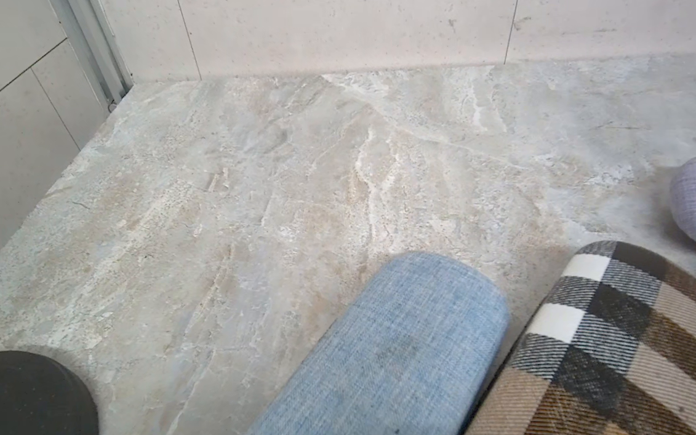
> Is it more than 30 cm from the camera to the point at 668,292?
no
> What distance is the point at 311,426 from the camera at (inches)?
The camera is 5.4 in from the point at 311,426.
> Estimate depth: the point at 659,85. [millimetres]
I'd estimate 336 mm.
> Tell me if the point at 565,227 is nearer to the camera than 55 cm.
yes
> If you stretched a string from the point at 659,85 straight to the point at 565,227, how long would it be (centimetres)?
My estimate is 17.4 cm.
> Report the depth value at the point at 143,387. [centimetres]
About 18.6 cm.
